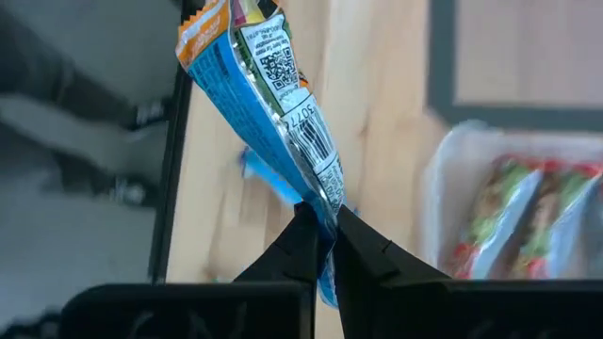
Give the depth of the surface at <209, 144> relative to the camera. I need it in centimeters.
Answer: 31.6 centimeters
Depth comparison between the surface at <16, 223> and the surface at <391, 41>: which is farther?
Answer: the surface at <16, 223>
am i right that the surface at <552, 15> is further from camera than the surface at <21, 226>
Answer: no
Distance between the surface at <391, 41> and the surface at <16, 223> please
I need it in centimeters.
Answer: 111.6 centimeters
